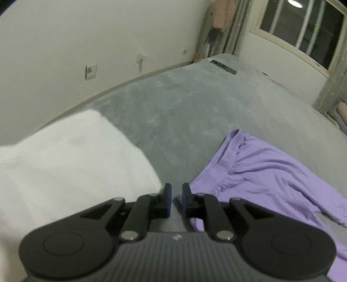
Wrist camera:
The wall near <87, 39> sits 70.0 centimetres from the camera.
The camera is separated from the surface at <151, 157> by 23.7 centimetres.
Measured from the camera, the surface at <291, 64> is 169.0 centimetres away.
Judging by eye, the surface at <266, 202> is 22.9 centimetres from the camera.
The estimated depth of the surface at <246, 112> from the camera is 44.9 centimetres.
The nearer to the camera, of the surface at <186, 127> and the surface at <144, 199>, is the surface at <144, 199>.
